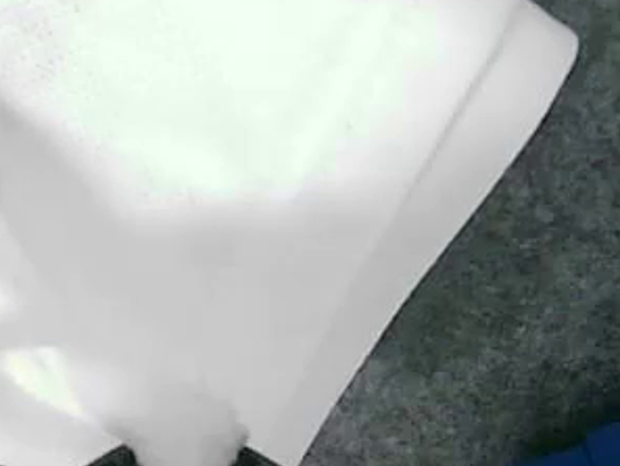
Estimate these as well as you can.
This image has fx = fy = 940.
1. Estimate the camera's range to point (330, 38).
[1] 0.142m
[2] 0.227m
1
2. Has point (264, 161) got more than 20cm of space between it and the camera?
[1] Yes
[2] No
2
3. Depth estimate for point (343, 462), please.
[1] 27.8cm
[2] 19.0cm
2
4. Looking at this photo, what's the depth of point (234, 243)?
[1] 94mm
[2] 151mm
2
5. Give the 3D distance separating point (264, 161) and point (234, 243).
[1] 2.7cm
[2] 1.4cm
2
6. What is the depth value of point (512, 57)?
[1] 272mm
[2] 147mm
2
